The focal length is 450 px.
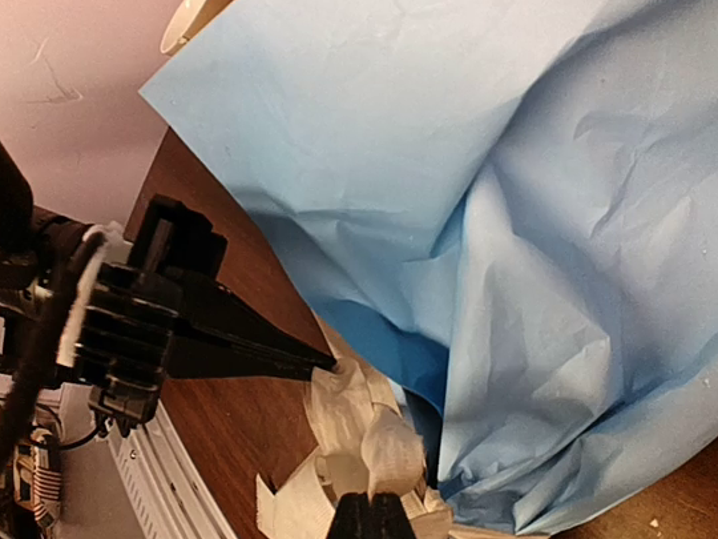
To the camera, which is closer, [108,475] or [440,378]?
[440,378]

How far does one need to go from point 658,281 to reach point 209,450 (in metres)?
0.314

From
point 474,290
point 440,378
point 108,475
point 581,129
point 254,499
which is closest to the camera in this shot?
point 581,129

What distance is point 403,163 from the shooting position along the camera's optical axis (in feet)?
0.328

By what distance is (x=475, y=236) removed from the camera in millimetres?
107

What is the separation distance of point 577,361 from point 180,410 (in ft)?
1.110

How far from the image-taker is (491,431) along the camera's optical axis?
0.120 m

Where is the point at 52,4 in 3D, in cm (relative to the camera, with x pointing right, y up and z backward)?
(-40.3, 34.6, -42.5)

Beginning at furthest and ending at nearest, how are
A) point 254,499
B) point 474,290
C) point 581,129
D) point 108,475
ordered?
point 108,475 → point 254,499 → point 474,290 → point 581,129

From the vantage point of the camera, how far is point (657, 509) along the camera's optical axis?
124mm

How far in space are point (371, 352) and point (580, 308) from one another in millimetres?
66

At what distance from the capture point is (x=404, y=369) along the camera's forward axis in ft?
0.462

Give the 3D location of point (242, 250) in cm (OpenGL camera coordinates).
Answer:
(-9.0, 1.4, -34.2)

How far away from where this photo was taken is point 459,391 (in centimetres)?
11.6

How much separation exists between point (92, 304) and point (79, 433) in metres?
0.603

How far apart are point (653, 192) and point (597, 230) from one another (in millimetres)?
19

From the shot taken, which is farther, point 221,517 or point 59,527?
point 59,527

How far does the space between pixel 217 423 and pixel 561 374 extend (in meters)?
0.272

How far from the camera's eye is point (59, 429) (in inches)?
24.15

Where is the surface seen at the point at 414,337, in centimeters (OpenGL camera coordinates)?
(1.8, -2.3, -14.9)

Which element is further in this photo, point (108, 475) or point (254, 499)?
point (108, 475)

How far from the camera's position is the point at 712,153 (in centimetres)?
8.8

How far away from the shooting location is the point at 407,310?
14.3 centimetres
